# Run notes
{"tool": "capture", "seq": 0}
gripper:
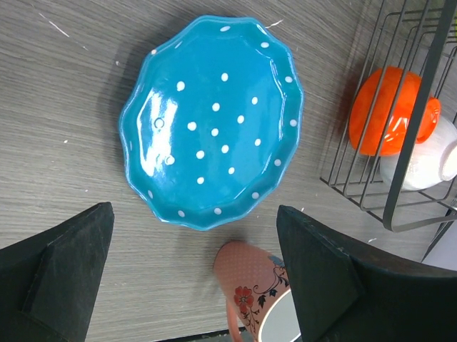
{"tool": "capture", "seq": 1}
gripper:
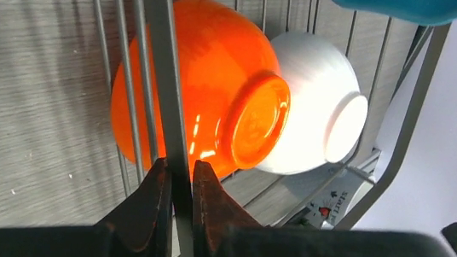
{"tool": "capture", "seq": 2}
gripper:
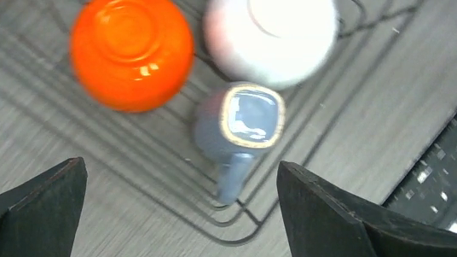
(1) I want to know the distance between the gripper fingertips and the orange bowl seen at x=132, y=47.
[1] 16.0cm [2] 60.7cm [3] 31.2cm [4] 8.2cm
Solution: 1
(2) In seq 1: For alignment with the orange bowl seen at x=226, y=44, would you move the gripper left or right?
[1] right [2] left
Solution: 1
